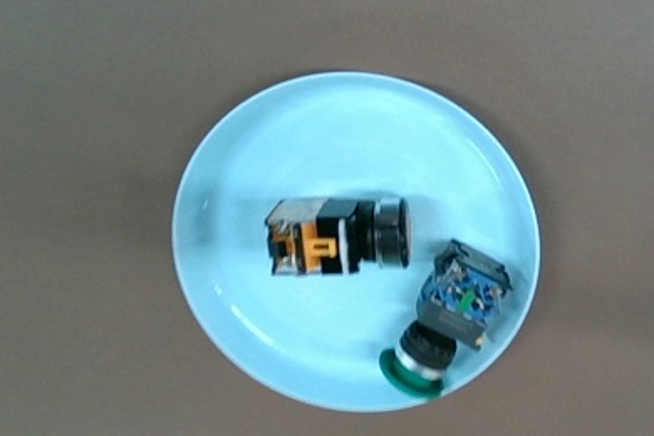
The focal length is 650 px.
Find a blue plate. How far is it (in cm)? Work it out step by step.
Pixel: (368, 136)
Edge pixels: (173, 241), (539, 241)
Size in pixels = 539 - 173 = 366 px
True size ≈ 18.4 cm
Depth = focal length × true size / size in pixels = 650 × 18.4 / 366 = 32.7 cm
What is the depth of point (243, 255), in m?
0.348
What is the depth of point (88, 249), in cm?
35.5
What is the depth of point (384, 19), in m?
0.301
